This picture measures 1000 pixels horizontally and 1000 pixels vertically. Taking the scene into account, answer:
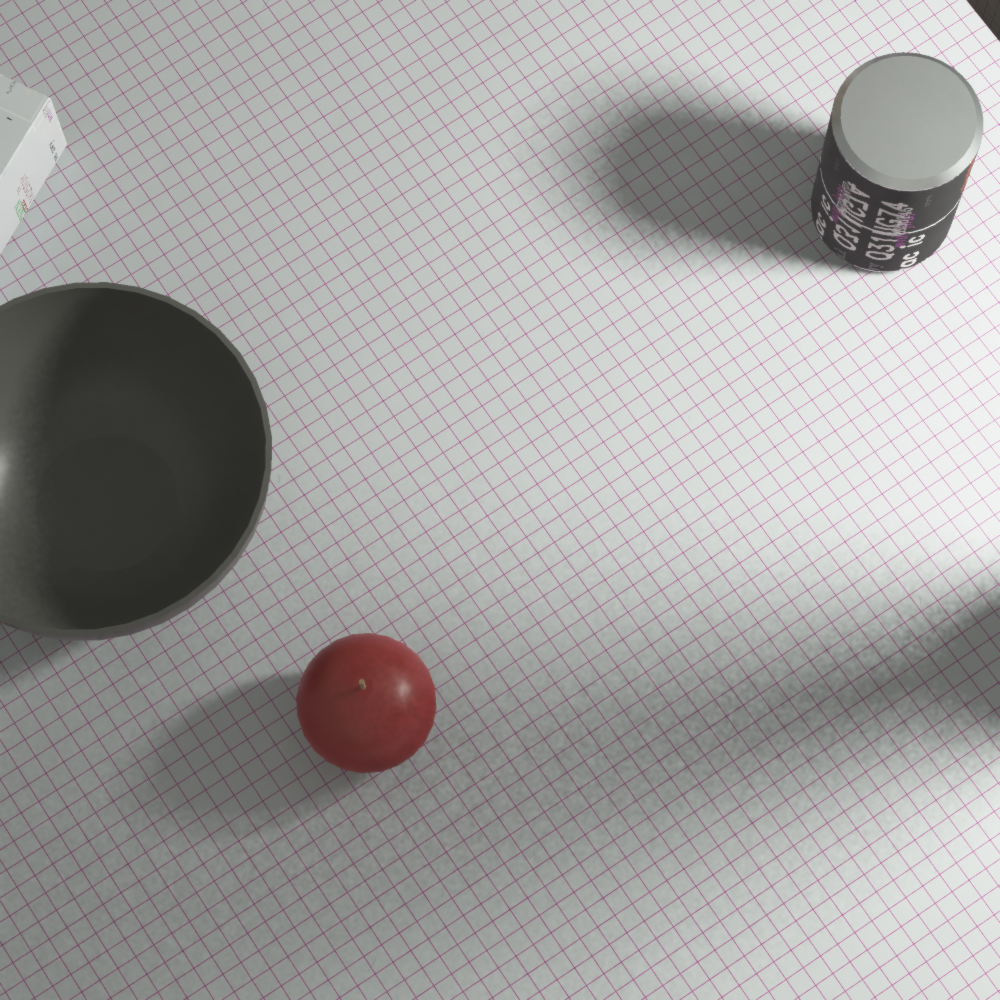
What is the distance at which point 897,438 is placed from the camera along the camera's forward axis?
1422mm

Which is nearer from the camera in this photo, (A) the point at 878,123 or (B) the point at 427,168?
(A) the point at 878,123

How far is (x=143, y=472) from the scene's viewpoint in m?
1.415

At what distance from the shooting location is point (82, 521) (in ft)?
4.617

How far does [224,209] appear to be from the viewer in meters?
1.464

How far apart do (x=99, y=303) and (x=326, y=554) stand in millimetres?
168

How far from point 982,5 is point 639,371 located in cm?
69.7

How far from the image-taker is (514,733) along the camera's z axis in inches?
54.17

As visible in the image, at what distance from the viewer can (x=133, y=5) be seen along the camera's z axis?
4.925 feet

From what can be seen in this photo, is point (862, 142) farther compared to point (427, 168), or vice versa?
point (427, 168)

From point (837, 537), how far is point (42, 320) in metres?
0.411

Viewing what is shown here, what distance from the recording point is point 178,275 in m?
1.453

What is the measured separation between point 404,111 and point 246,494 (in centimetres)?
23.9

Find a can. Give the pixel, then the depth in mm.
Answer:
[895,161], 1349 mm

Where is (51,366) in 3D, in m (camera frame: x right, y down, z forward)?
(-0.226, -0.067, 1.407)

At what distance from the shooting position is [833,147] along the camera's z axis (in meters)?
1.365

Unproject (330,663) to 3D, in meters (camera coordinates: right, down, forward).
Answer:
(-0.081, 0.078, 1.329)
